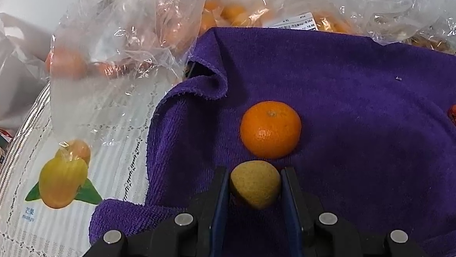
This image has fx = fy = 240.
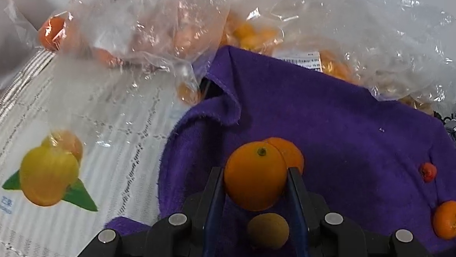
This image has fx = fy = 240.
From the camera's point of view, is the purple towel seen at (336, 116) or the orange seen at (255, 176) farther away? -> purple towel
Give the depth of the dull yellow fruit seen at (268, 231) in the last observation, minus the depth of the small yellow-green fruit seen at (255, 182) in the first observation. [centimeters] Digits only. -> 2.1
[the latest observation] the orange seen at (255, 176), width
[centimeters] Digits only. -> 2.9
